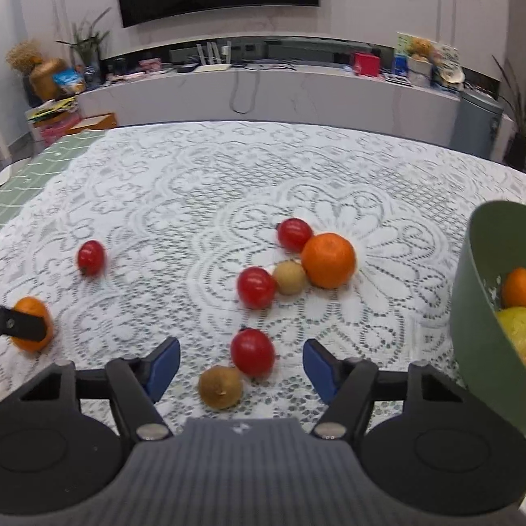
By true physical size, the smaller of the red tomato at (257,287) and the orange at (328,260) is the red tomato.
If the robot picked up the red tomato at (257,287), it would carry it to the green bowl at (488,351) by moving it to the right in the frame.
Sliding the green bowl at (488,351) over to the orange at (328,260) would move it in the image in this vertical direction: up.
